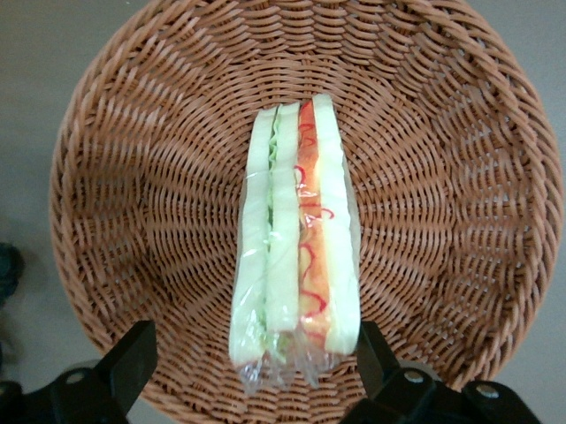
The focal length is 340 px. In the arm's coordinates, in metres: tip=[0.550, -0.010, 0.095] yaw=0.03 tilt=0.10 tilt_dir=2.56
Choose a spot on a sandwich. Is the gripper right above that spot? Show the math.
Sandwich: pixel (295, 248)
Where the gripper would land: (259, 326)
Error right in the picture ≈ 0.018 m
Error up in the picture ≈ 0.041 m
Picture right, in the arm's axes = (cos(yaw), sin(yaw)) = (cos(0.03), sin(0.03)) = (1.000, 0.030)
Picture up, in the arm's axes = (-sin(yaw), cos(yaw)) = (-0.030, 1.000)
Move = error right × picture right + error up × picture up = 0.018 × (1.000, 0.030) + 0.041 × (-0.030, 1.000) = (0.017, 0.042) m
New position = tip + move = (0.550, -0.010) + (0.017, 0.042) = (0.567, 0.032) m
Length of the move = √(0.017² + 0.042²) = 0.045 m
Lined up (within 0.02 m)? 0.045 ≥ 0.02, so no
